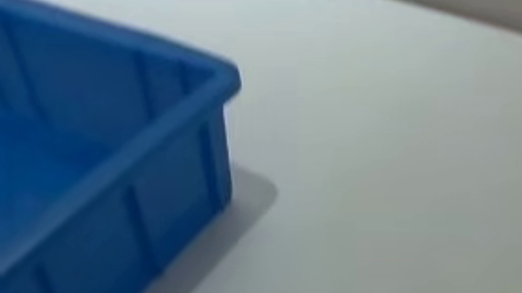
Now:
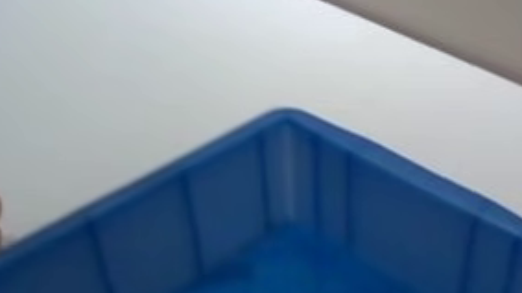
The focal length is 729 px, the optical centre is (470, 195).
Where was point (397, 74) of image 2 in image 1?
out of view
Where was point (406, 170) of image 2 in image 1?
[65, 19]
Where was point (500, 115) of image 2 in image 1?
out of view
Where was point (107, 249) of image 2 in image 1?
out of view
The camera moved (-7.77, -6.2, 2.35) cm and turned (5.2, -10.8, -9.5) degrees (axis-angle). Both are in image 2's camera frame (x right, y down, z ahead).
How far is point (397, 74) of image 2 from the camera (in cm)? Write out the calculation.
In image 1: out of view, so can't triangulate
Estimated depth: about 56.0 cm
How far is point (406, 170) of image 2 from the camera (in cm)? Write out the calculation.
In image 1: (65, 19)
Lens distortion: small
With the camera's turn undone = (65, 19) rotated by (-5.2, 10.8, 9.5) degrees = (260, 51)
Parallax in x = 260 - 406 = -146 px
Pixels from centre = 260 - 470 = -210 px
Depth = (focal length * move right - pixels from centre * move ahead) / parallax = (729 * (-7.77) - (-210) * 2.35) / (-146) = (-5664.33 - (-493.5)) / (-146) = -5170.83 / (-146) = 35.4 cm
